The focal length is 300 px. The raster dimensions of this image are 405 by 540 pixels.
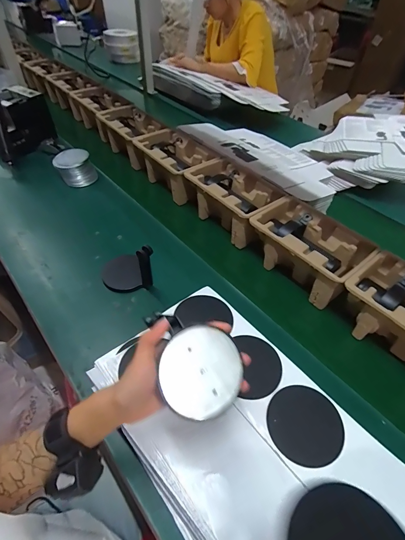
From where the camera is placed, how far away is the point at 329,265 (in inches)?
23.22

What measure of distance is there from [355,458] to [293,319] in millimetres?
321

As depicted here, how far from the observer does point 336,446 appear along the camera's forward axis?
36.9 cm

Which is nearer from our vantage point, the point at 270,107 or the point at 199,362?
the point at 199,362

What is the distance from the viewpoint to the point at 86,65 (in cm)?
190.8

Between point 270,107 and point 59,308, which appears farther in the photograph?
point 270,107

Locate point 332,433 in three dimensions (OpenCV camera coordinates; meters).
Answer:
(0.163, 0.204, 0.380)

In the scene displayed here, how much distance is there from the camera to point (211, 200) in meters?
0.747

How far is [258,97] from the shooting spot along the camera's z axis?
1238 millimetres

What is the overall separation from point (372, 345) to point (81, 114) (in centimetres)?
121.5

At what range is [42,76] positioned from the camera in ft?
4.101

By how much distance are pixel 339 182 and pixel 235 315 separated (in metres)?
0.650

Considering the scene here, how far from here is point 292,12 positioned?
77.57 inches

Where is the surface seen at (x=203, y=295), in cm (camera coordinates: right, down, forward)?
(0.1, 4.3, 51.9)

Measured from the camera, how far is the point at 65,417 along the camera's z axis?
337mm

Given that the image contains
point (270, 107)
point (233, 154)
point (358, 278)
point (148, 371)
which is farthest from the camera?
point (270, 107)

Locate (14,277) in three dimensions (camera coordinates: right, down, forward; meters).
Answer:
(-0.399, 0.015, 0.643)

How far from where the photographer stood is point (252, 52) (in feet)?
4.549

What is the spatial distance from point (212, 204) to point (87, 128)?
695 mm

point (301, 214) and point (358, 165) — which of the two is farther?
point (358, 165)

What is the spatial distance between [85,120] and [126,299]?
2.837 ft

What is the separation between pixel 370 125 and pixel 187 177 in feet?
2.482

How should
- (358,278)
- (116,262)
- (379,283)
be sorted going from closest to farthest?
(358,278)
(379,283)
(116,262)
